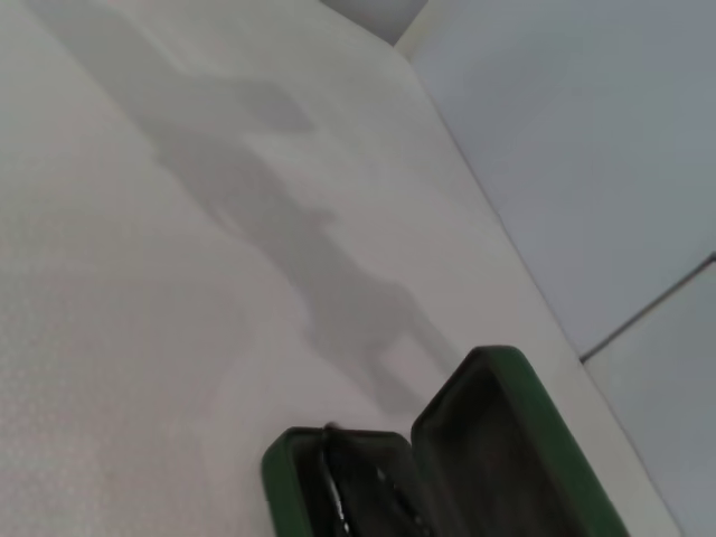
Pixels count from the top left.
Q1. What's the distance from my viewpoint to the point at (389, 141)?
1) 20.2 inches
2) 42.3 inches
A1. 1) 20.2 inches

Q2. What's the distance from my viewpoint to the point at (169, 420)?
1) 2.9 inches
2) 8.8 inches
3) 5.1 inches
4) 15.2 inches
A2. 2) 8.8 inches

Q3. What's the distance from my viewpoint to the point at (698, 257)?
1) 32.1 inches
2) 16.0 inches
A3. 2) 16.0 inches

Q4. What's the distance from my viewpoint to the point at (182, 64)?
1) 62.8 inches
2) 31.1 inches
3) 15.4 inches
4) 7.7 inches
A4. 3) 15.4 inches

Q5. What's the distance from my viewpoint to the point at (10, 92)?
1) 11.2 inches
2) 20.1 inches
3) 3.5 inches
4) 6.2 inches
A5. 1) 11.2 inches

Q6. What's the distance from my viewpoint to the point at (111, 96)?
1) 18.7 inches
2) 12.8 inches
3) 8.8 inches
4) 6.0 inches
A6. 2) 12.8 inches

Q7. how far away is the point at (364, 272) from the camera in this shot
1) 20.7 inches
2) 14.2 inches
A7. 2) 14.2 inches

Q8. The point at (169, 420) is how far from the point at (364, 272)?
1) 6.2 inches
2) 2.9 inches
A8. 1) 6.2 inches

